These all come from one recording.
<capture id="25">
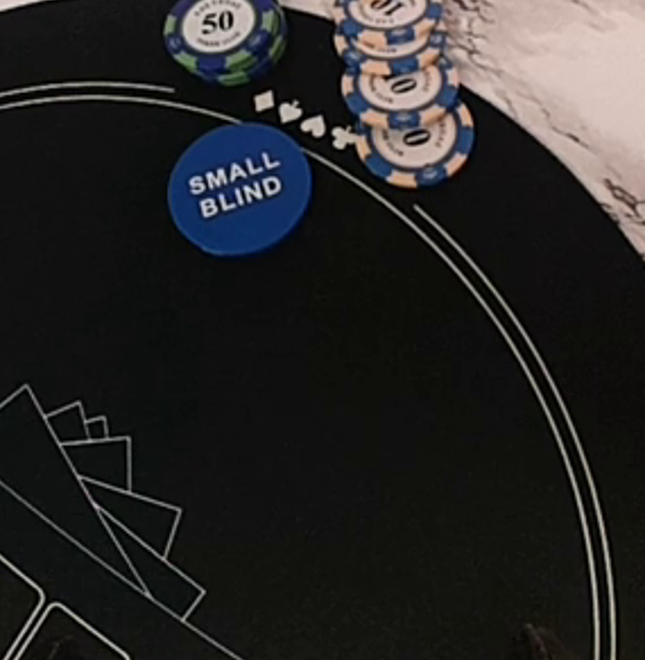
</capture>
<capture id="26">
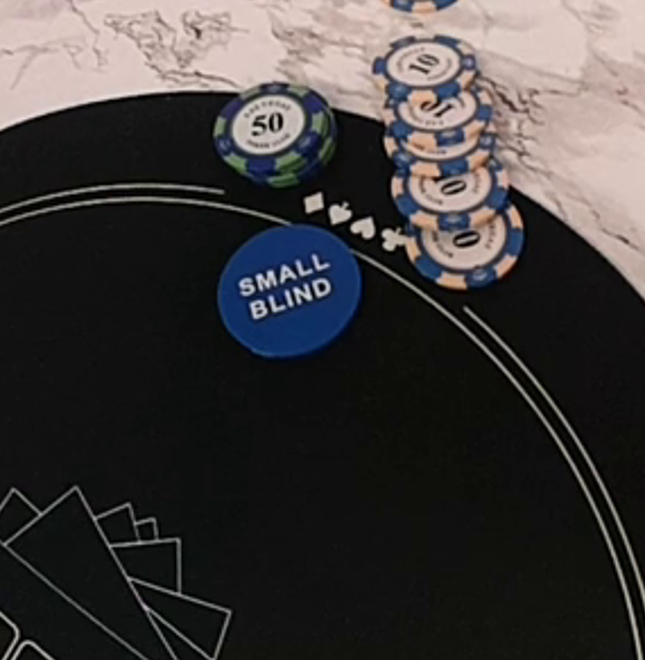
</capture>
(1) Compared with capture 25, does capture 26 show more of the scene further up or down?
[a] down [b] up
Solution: b
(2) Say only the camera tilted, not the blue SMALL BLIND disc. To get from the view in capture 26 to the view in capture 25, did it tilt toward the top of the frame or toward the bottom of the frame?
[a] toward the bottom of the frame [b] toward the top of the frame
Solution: a
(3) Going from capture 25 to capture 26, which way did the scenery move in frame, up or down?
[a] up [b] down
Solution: b
